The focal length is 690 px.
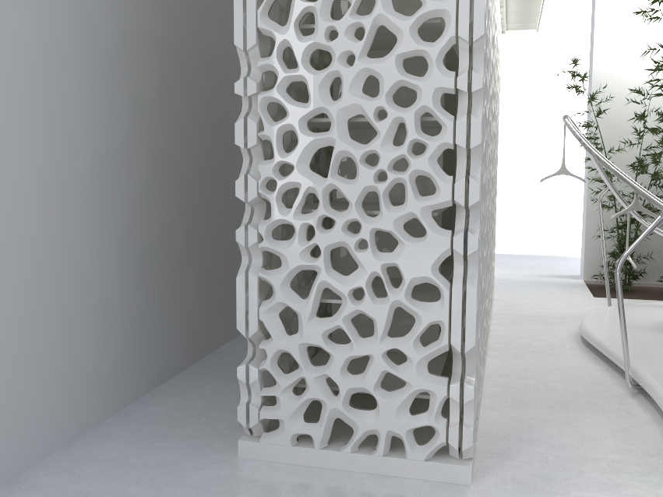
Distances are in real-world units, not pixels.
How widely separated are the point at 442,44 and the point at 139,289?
2.63 metres

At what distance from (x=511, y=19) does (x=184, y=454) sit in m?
5.80

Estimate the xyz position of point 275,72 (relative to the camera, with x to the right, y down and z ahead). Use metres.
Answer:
(-0.29, -0.91, 3.55)

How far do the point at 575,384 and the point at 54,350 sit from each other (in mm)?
3589

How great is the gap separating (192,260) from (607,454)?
10.7ft

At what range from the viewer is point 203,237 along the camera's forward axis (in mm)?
5649

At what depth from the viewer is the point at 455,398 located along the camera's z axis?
3471mm

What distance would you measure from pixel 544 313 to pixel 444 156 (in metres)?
3.03

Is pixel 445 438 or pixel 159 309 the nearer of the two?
pixel 445 438

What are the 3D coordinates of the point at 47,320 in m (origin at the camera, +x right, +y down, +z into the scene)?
(-1.54, 0.39, 3.76)

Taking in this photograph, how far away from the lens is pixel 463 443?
11.4 feet

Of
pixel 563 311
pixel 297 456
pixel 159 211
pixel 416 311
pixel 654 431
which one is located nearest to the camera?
pixel 416 311

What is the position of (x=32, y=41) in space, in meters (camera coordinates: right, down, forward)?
(-1.54, -1.07, 3.54)

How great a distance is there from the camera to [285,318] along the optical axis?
4.16m

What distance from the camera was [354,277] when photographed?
11.7ft

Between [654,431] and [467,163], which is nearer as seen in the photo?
[467,163]

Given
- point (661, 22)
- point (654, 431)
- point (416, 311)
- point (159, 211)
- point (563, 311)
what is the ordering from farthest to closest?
point (661, 22) > point (563, 311) > point (159, 211) > point (654, 431) > point (416, 311)

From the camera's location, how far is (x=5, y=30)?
3348 mm

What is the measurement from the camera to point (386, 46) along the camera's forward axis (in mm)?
4129

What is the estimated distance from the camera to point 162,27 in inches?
191

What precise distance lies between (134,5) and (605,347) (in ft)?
14.5

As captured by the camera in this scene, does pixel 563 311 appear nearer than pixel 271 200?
No

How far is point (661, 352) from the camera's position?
5431 mm
